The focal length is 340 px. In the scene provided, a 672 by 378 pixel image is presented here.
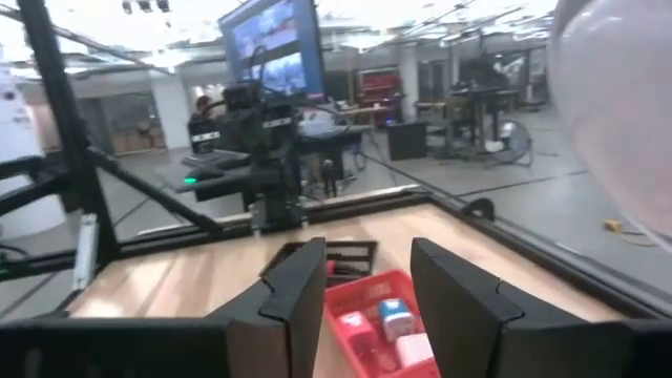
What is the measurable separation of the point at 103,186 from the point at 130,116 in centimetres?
435.5

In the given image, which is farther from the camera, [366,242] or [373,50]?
[373,50]

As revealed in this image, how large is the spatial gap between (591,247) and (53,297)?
9.024 ft

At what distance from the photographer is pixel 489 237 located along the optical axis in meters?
0.616

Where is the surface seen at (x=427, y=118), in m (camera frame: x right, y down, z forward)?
(1.235, -0.993, 4.649)

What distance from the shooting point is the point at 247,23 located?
1339 mm

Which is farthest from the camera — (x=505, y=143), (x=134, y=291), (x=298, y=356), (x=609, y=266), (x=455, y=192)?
(x=505, y=143)

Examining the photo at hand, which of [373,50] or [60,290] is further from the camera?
[373,50]

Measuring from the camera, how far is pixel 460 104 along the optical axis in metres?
4.412

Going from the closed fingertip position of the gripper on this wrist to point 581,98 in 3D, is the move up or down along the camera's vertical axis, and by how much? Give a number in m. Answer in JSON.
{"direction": "up", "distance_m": 0.060}

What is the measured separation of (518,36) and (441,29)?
0.957 meters

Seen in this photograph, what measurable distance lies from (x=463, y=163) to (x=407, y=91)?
48.01 inches

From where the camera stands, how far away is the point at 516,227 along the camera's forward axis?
2.659 meters

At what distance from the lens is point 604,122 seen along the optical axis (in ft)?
0.473

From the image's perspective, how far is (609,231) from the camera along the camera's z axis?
7.946ft

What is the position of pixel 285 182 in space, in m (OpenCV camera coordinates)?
(-0.116, -0.019, 0.756)

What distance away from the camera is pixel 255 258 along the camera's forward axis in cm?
64.4

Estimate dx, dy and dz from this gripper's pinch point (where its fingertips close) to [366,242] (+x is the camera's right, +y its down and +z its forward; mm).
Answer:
(35, 61, 423)

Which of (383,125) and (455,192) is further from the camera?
(383,125)

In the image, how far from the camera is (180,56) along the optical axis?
432.8cm

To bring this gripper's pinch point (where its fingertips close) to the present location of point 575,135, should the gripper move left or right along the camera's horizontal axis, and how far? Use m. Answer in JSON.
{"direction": "right", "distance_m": 0.100}

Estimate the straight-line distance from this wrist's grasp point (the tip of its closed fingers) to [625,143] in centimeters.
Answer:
12.0

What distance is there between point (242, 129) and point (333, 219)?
33.6 centimetres

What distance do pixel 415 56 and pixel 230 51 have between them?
11.749 feet

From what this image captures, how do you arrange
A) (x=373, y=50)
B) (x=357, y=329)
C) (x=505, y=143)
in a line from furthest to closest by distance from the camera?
(x=373, y=50), (x=505, y=143), (x=357, y=329)

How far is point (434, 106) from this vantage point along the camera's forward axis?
4615mm

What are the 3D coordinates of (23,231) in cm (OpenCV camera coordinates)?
(-308.6, 40.0, 331.3)
